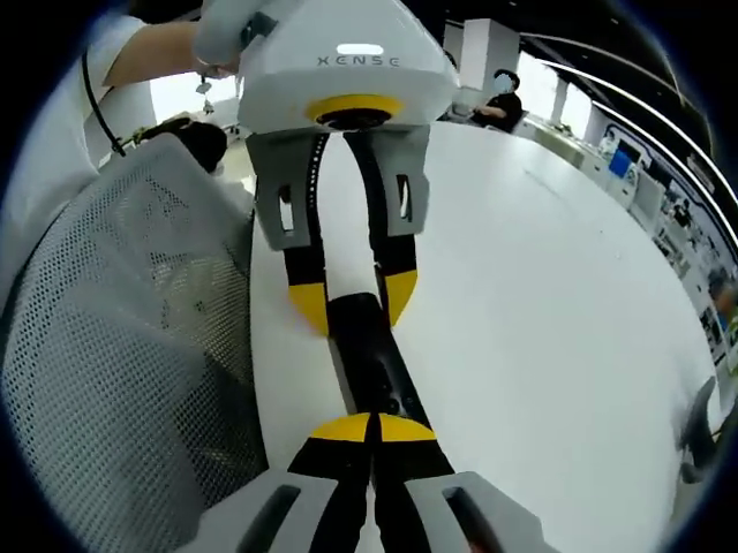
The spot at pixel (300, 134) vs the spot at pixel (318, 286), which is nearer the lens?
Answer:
spot at pixel (300, 134)
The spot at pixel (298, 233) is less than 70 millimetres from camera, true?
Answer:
No
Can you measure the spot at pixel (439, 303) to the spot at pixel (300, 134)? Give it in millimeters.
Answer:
153
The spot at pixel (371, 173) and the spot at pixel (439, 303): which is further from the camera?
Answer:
spot at pixel (439, 303)
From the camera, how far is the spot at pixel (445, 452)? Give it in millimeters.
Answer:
119
